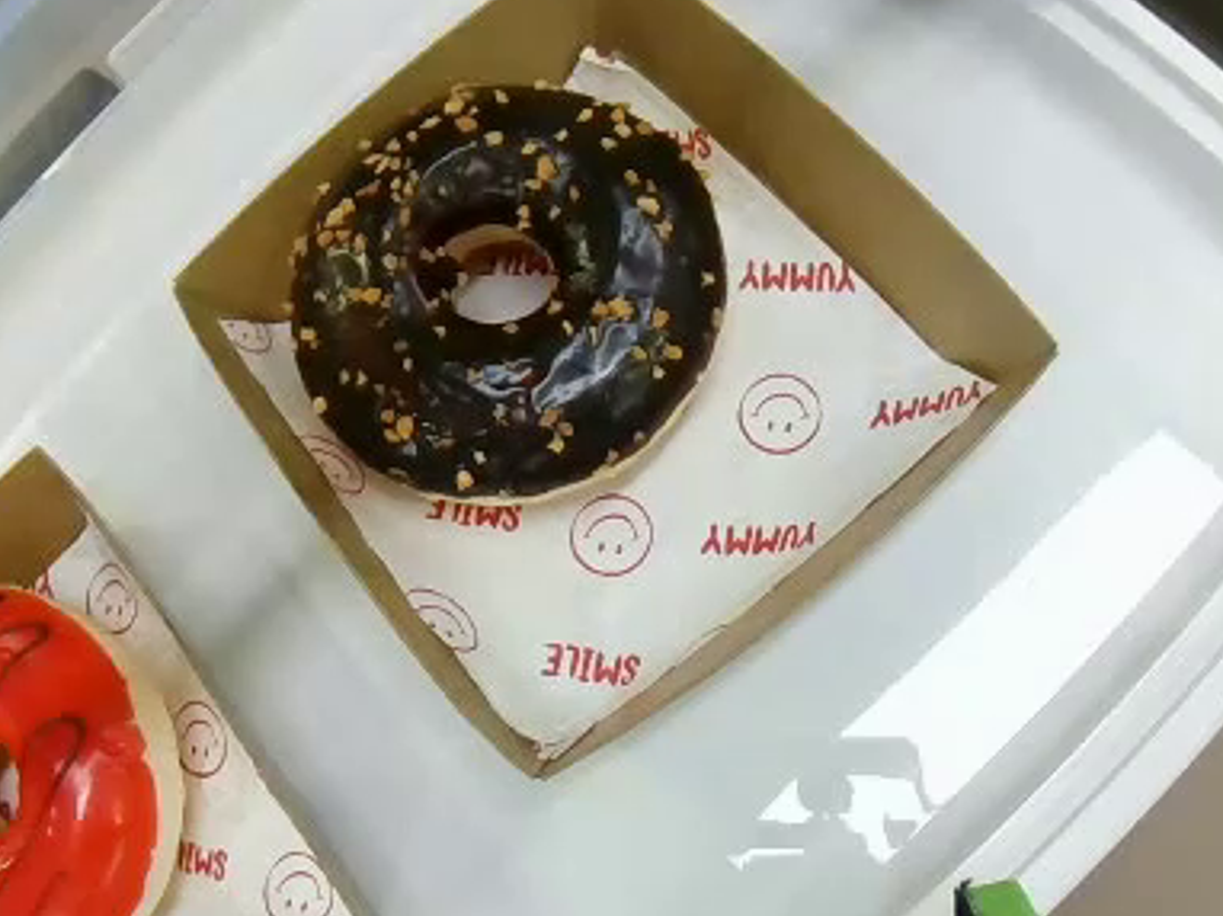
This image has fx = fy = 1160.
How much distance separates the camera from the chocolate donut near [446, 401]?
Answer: 227 mm
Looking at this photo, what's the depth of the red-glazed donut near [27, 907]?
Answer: 239 mm
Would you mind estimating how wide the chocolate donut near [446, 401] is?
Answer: 90 mm
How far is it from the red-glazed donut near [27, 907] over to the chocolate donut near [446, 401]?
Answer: 146 mm
